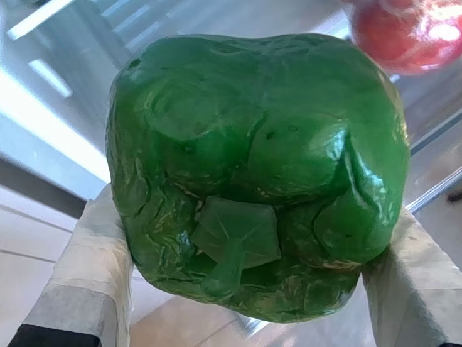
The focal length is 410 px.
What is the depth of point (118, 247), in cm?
9.4
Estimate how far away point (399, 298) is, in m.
0.08
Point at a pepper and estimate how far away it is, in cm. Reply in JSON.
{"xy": [257, 168], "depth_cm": 8.1}
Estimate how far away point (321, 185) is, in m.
0.08
